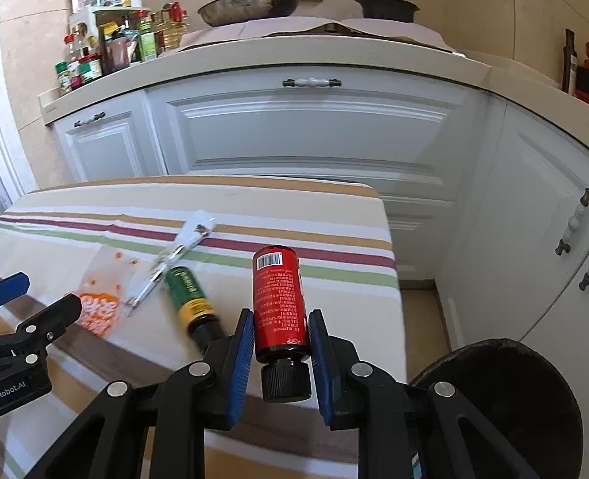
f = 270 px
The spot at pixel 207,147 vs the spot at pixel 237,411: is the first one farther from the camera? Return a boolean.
true
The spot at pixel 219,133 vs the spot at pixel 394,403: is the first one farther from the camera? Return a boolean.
true
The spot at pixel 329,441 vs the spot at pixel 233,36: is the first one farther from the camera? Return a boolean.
false
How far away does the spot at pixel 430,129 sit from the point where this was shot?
531 mm
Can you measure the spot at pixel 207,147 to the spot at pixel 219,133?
48 mm
